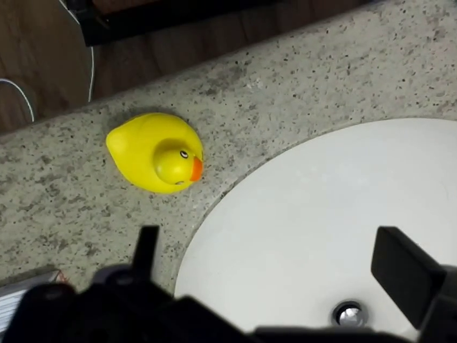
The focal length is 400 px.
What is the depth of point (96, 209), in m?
0.40
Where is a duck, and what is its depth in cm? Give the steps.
Location: (137, 153)
Edge pixels: (121, 173), (196, 133)
Span in the image = √((196 - 121)² + (173 - 133)²) = 85 px
True span ≈ 7.8 cm
Distance = focal length × true span / span in the image = 400 × 7.8 / 85 = 36.7 cm
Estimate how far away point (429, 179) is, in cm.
40.4
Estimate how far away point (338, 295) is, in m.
0.46
